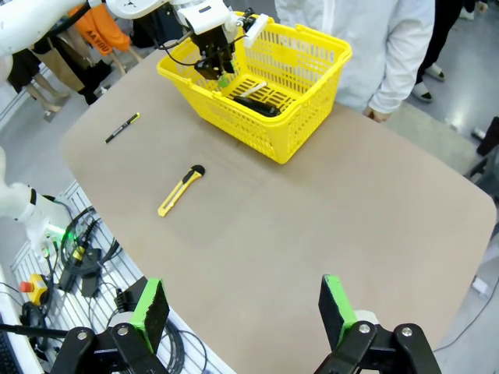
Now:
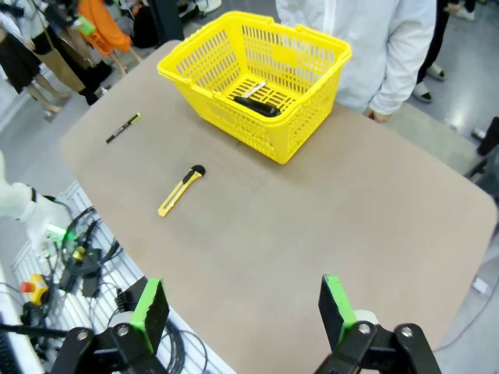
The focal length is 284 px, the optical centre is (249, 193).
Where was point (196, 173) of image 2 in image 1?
[195, 173]
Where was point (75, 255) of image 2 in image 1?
[74, 255]
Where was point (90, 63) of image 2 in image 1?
[90, 62]
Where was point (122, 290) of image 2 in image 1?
[122, 290]
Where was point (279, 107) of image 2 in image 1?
[279, 107]
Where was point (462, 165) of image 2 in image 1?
[462, 165]
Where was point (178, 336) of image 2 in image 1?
[177, 337]
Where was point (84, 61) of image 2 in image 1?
[83, 60]
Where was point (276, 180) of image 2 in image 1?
[276, 180]
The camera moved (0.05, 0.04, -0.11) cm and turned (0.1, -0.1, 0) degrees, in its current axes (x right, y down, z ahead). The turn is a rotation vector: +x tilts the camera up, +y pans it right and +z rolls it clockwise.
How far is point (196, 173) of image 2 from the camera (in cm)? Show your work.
Same point in image 1: (195, 173)
Lens distortion: small
Corrected for the turn = (195, 173) rotated by (-0.1, 0.1, 0) degrees = (196, 174)
Shift in y = 174 - 173 = 1 px, too small to triangulate
Depth ~ 62.6 cm
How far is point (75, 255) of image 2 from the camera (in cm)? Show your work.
Same point in image 1: (74, 255)
Lens distortion: too large to triangulate
Depth ~ 74.5 cm
